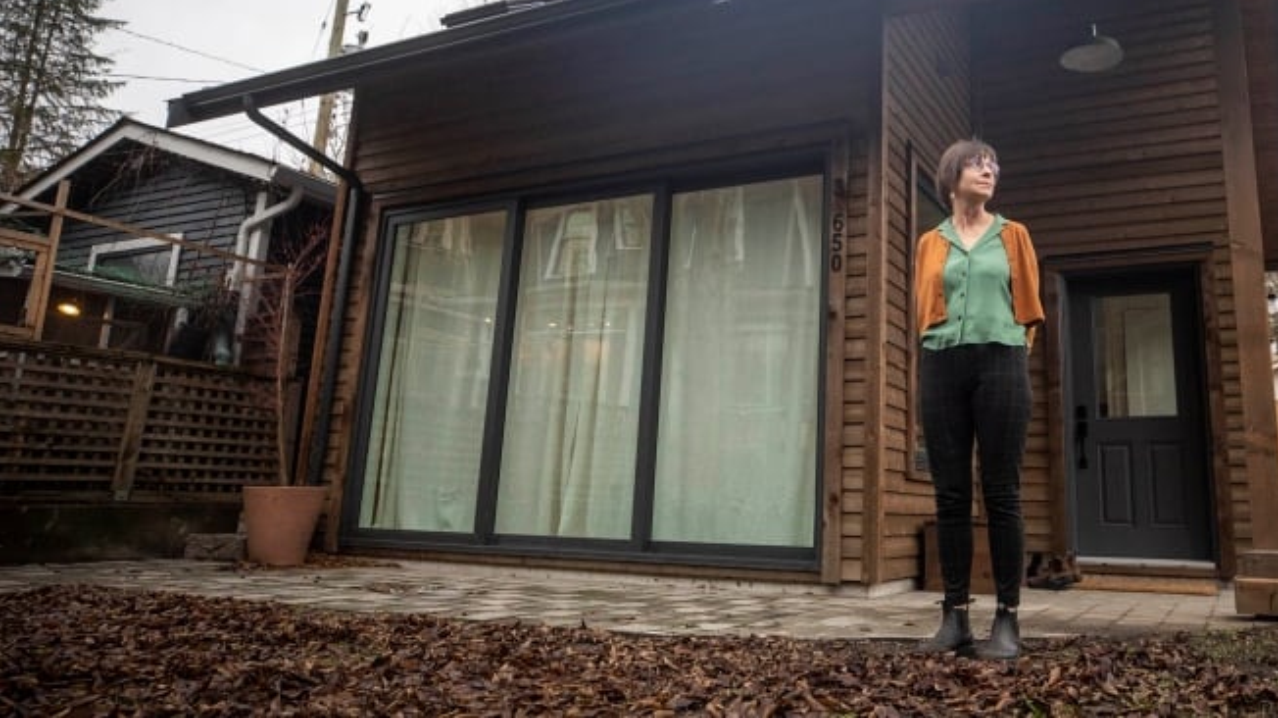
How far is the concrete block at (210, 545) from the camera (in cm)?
530.9
